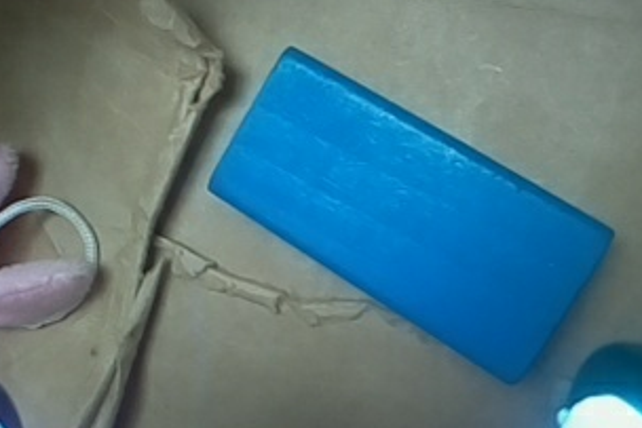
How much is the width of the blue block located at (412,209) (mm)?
30

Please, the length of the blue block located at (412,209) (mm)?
63

